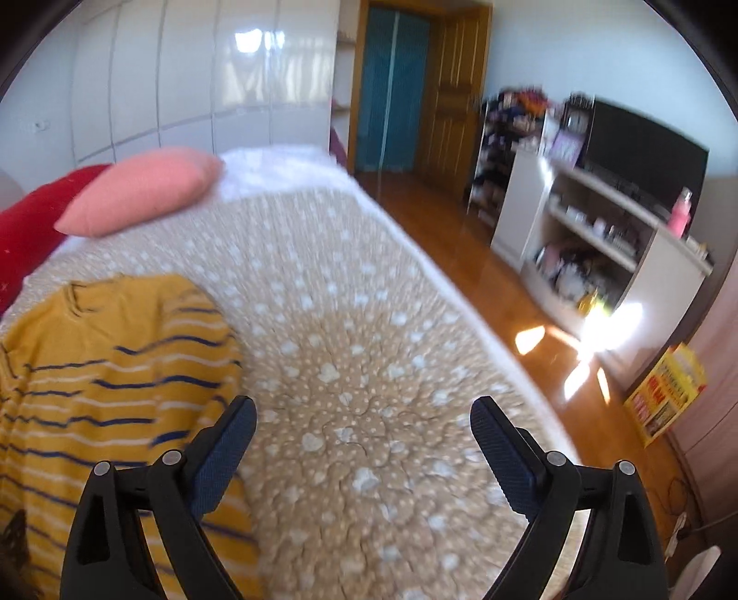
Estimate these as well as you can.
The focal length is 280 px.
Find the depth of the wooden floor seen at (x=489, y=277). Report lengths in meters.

1.33

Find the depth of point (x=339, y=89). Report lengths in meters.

1.92

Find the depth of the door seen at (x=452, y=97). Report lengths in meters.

1.91

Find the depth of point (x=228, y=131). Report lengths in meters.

1.47

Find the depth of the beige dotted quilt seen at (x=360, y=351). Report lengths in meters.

0.24

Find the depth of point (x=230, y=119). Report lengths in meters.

1.42

